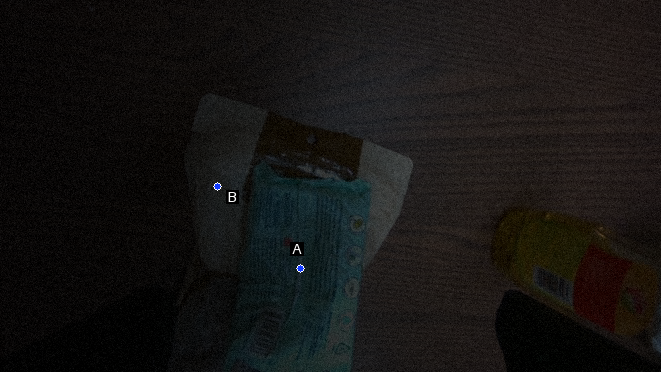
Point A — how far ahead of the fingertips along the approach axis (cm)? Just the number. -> 8.8
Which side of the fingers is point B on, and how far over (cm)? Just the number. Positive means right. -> -7.0
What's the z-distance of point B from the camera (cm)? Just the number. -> 20.7
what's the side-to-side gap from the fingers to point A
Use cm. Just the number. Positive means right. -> -1.8
